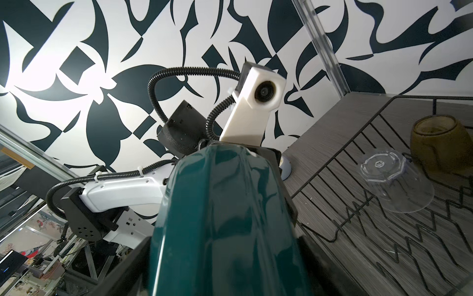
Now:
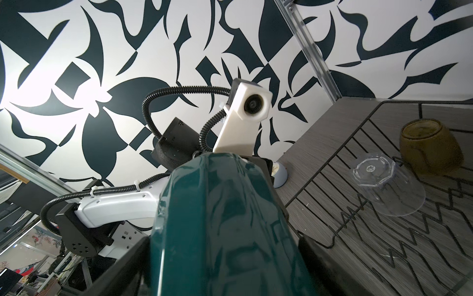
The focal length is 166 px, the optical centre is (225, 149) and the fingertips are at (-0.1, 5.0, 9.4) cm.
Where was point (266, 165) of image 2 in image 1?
[275, 156]
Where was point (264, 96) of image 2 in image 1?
[277, 83]
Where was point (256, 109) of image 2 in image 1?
[267, 97]
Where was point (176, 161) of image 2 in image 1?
[182, 145]
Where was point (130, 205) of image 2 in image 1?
[134, 190]
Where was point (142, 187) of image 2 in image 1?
[145, 173]
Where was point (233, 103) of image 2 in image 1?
[243, 89]
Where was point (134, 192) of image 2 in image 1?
[138, 178]
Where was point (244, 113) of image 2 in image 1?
[254, 101]
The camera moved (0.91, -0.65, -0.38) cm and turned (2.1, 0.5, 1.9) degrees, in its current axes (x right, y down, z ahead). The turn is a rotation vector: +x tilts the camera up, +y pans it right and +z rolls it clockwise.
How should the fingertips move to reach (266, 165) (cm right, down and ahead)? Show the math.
Same point in image 1: (275, 156)
Lens distortion: small
With the camera's turn undone = (275, 156) rotated by (-2.1, -0.5, -1.9) degrees = (274, 160)
Disparity in x = 274 - 266 = 8 px, too small to triangulate
Depth ~ 18.8 cm
Right of the camera = (x - centre x) * depth / focal length = (266 - 225) * 18.8 / 166 = 4.6 cm
Down from the camera = (y - centre y) * depth / focal length = (165 - 149) * 18.8 / 166 = 1.8 cm
From the fingertips = (right, down, depth) - fingertips = (4.6, 1.8, 18.8) - (-0.1, 5.0, 9.4) = (4.7, -3.2, 9.4) cm
Between the fingers? no
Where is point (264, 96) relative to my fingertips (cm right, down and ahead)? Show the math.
Same point in image 1: (277, 83)
Lens distortion: small
With the camera's turn undone = (277, 83) rotated by (-2.1, -0.5, -1.9) degrees = (273, 88)
Disparity in x = 273 - 264 = 9 px, too small to triangulate
Depth ~ 16.3 cm
Right of the camera ~ 3.9 cm
Down from the camera ~ -4.9 cm
From the fingertips = (right, down, depth) - fingertips = (3.9, -4.9, 16.3) - (-0.1, 5.0, 9.4) = (4.0, -9.9, 6.9) cm
Between the fingers? no
